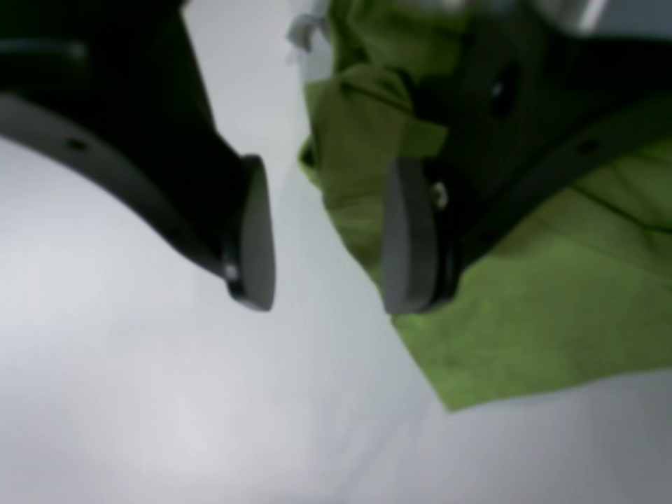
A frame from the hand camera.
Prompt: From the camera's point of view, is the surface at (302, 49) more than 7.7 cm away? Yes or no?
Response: Yes

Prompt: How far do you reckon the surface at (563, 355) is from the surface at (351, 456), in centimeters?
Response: My estimate is 11.2 cm.

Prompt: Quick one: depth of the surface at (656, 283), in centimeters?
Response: It's about 17.6 cm away.

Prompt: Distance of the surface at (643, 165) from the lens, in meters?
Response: Roughly 0.176 m.

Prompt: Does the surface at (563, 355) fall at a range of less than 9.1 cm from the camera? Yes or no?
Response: No

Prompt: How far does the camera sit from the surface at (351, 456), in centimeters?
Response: 18.1 cm, roughly.

